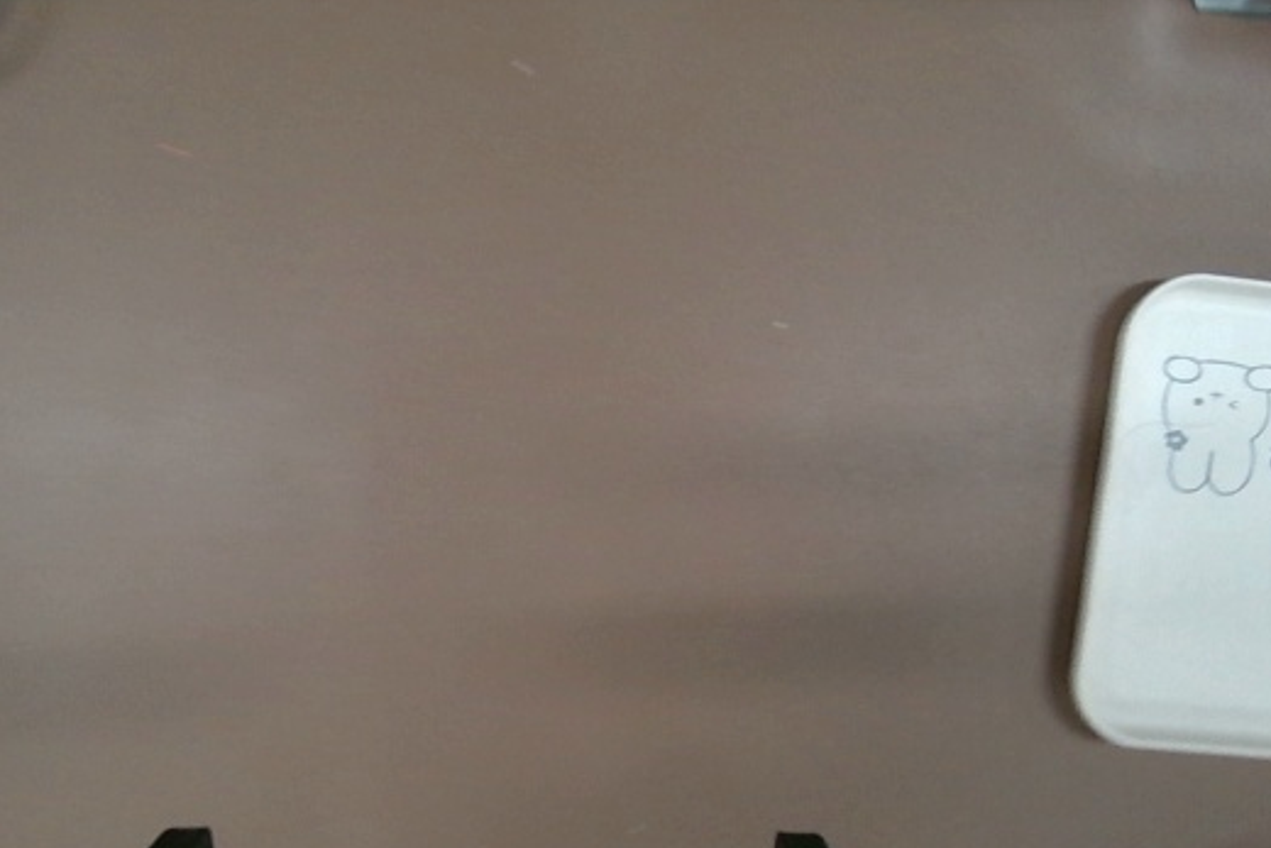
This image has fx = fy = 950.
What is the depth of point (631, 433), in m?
0.427
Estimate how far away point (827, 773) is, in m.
0.447
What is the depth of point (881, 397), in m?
0.434
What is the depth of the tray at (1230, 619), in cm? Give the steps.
Actual size ≈ 22.6 cm
Edge pixels: (1197, 274), (1197, 751)
Apparent size = 751 - 274 = 477 px
Distance from the camera = focal length · actual size / apparent size = 950 · 22.6 / 477 = 45.0 cm
